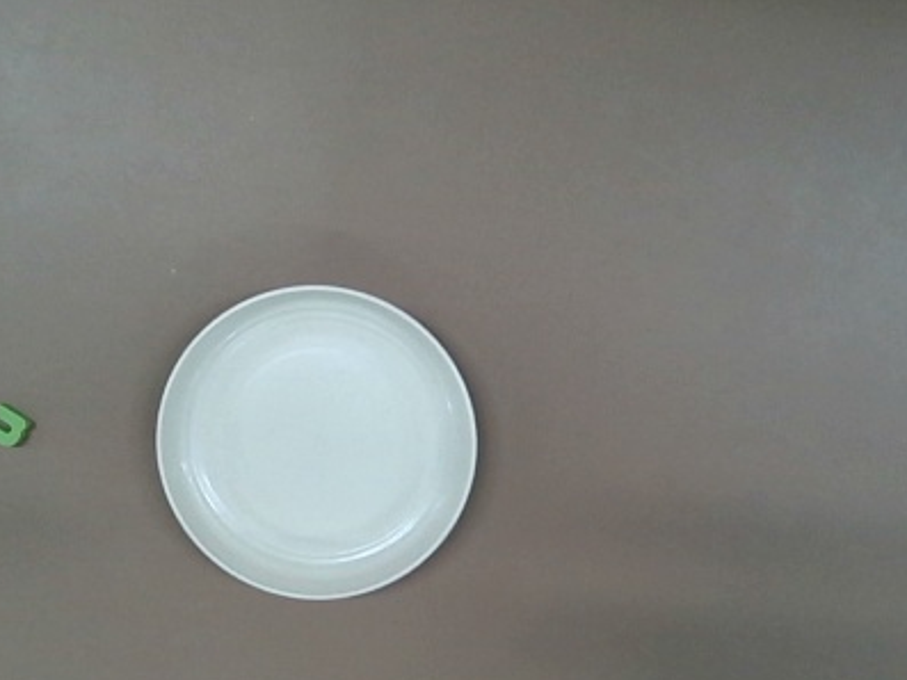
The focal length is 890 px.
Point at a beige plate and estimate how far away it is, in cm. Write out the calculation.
Position in the image: (316, 446)
Opposite edges: (156, 442), (478, 442)
Span in the image = 478 - 156 = 322 px
Actual span ≈ 20.0 cm
Distance from the camera = focal length · actual span / span in the image = 890 · 20.0 / 322 = 55.3 cm
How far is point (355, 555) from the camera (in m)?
0.579
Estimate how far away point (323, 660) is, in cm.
59.8
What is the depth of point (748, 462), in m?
0.572
